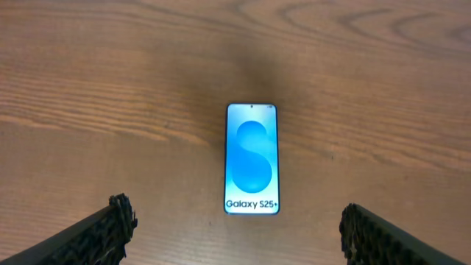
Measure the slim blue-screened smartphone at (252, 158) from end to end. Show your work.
True size ≈ 15.5 cm
Edges: (252, 104), (252, 213)
Apparent size = 213 - 104 = 109 px
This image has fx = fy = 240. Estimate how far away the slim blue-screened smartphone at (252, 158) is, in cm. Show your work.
Distance from the camera = focal length * true size / apparent size = 240 * 15.5 / 109 = 34.1 cm
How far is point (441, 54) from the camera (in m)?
0.403
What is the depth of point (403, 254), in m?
0.063
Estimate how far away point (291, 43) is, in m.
0.401
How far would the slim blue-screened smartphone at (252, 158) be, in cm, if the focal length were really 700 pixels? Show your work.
Distance from the camera = focal length * true size / apparent size = 700 * 15.5 / 109 = 99.5 cm
